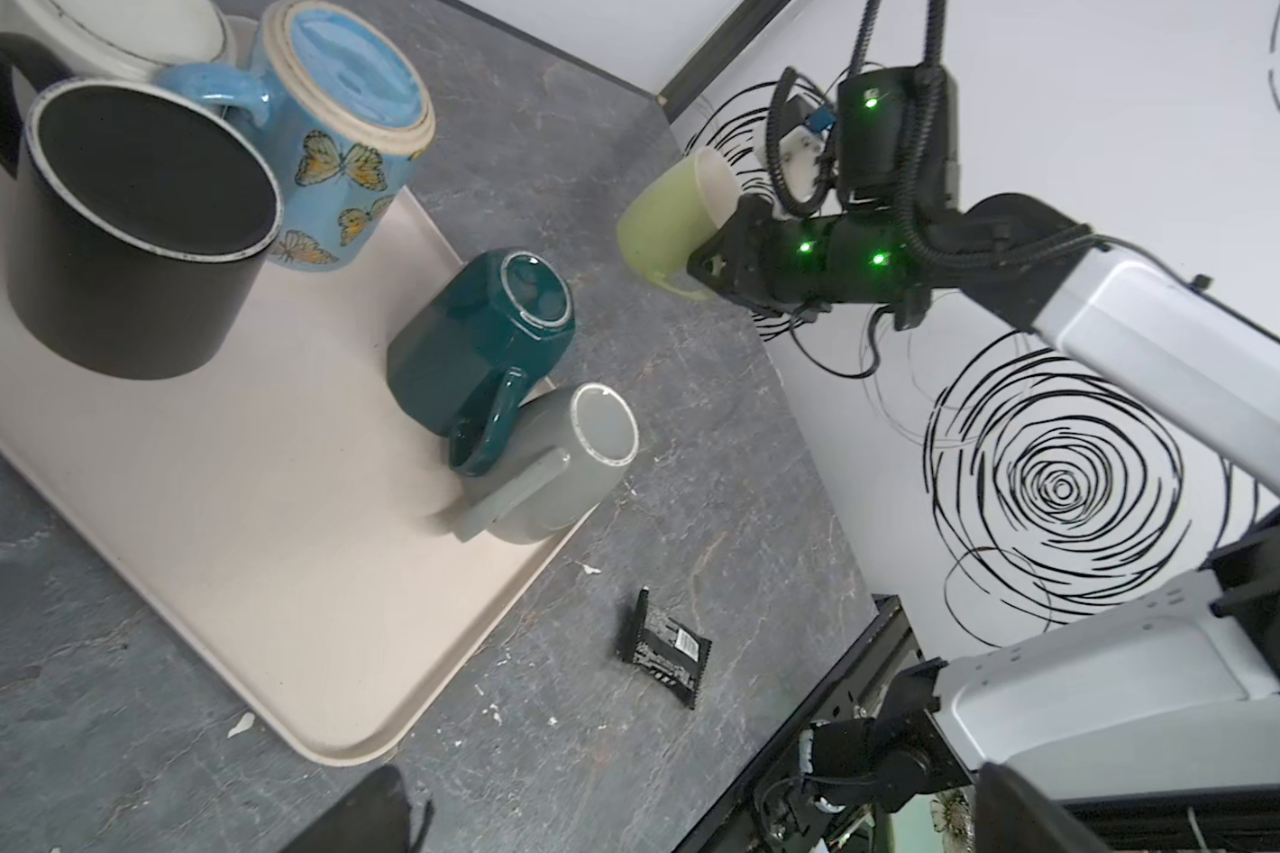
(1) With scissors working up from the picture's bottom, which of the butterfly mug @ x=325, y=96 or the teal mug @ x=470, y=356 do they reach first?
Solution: the teal mug
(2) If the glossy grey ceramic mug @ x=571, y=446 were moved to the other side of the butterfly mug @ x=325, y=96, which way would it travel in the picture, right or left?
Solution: left
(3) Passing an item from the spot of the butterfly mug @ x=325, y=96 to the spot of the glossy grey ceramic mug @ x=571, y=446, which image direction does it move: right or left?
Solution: right
